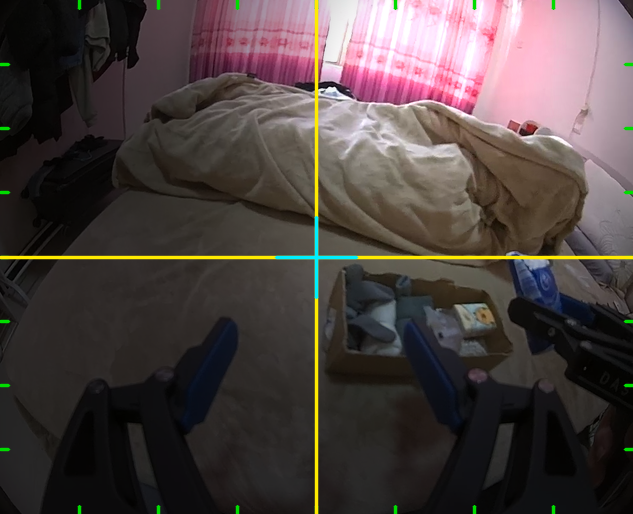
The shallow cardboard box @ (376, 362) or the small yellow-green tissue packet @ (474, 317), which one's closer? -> The shallow cardboard box, by the look of it.
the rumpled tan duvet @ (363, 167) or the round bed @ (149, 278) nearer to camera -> The round bed is closer.
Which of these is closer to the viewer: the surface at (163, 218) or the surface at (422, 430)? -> The surface at (422, 430) sits closer.
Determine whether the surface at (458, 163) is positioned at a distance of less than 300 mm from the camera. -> no
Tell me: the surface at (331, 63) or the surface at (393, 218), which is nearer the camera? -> The surface at (393, 218) is closer to the camera.
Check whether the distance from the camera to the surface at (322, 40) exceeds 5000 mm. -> no
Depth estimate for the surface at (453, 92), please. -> Approximately 2164 mm.
